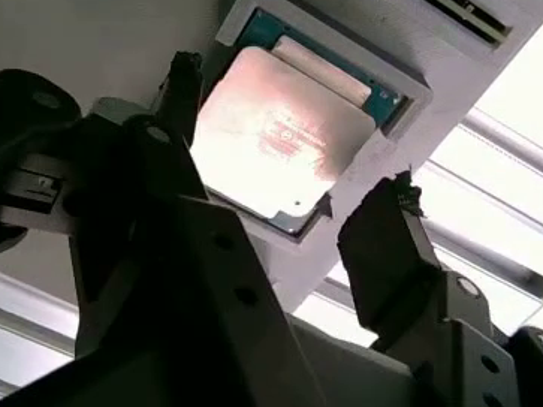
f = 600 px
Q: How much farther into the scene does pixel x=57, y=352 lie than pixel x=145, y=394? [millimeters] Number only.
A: 171
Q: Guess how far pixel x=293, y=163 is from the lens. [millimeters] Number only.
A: 168
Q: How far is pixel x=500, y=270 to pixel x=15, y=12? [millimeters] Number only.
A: 181
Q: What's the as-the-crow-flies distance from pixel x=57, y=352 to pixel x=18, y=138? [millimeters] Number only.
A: 171
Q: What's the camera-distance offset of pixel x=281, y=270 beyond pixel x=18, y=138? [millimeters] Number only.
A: 115
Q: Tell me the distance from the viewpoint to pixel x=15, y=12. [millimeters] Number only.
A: 158
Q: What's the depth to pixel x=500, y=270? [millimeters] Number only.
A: 218
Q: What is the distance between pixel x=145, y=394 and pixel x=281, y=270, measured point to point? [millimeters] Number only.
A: 139
